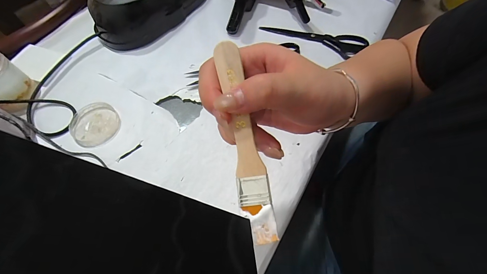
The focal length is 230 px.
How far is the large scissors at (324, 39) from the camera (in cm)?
53.1
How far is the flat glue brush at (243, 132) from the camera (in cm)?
15.7
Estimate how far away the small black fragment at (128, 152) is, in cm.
42.0
